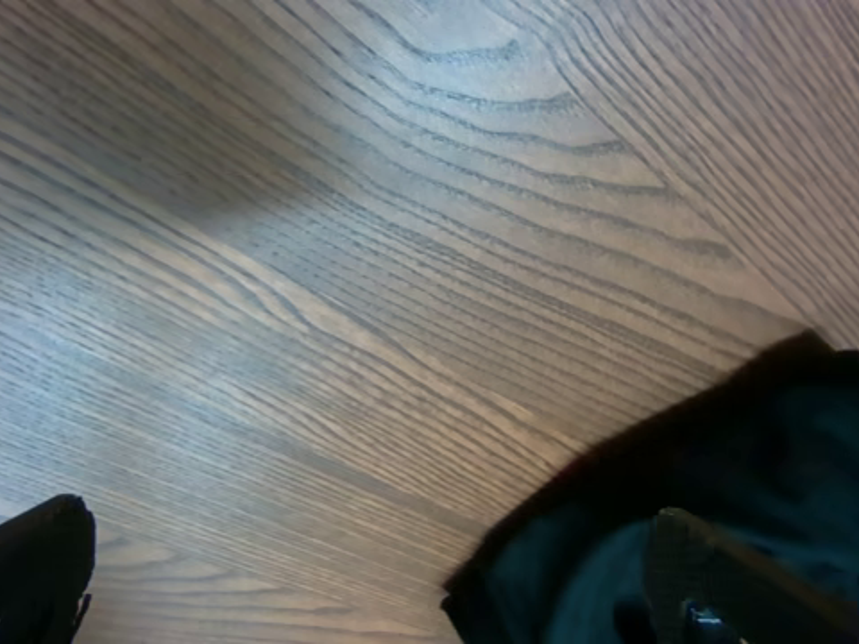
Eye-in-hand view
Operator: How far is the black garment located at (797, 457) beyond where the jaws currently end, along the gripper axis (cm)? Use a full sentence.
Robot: The fingertips would draw even with the black garment located at (797, 457) after a forward move of 17.3 cm.
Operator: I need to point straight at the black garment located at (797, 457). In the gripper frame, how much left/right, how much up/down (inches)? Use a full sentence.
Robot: To line the gripper up with the black garment located at (797, 457) in its own frame, it should move 8.8 in to the right and 4.9 in down.
